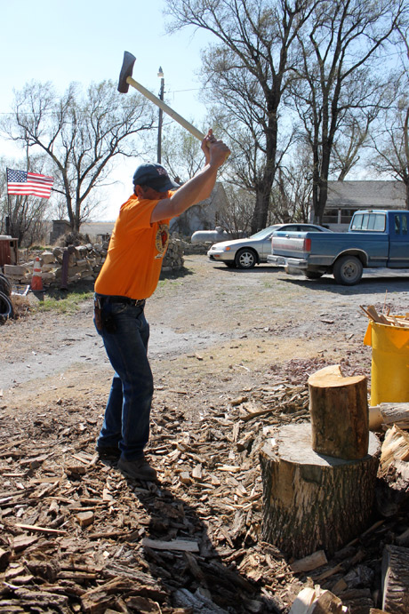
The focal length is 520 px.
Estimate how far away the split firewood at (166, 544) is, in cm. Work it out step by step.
Edge pixels: (141, 543), (198, 546)
Real span ≈ 30.2 cm
Span in pixels = √((198 - 141)² + (546 - 543)²) = 57 px
Distance from the camera = focal length × real span / span in pixels = 520 × 30.2 / 57 = 275.5 cm
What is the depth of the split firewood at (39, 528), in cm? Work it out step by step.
Edge pixels: (14, 524), (65, 533)
Real span ≈ 27.6 cm
Span in pixels = √((65 - 14)² + (533 - 524)²) = 52 px
Distance from the camera = focal length × real span / span in pixels = 520 × 27.6 / 52 = 276.0 cm
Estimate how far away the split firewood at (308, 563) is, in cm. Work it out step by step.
Edge pixels: (291, 571), (326, 555)
Real span ≈ 19.1 cm
Span in pixels = √((326 - 291)² + (571 - 555)²) = 38 px
Distance from the camera = focal length × real span / span in pixels = 520 × 19.1 / 38 = 261.4 cm
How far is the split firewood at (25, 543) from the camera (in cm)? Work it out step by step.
Edge pixels: (11, 548), (36, 536)
Real span ≈ 14.0 cm
Span in pixels = √((36 - 11)² + (548 - 536)²) = 28 px
Distance from the camera = focal length × real span / span in pixels = 520 × 14.0 / 28 = 260.0 cm
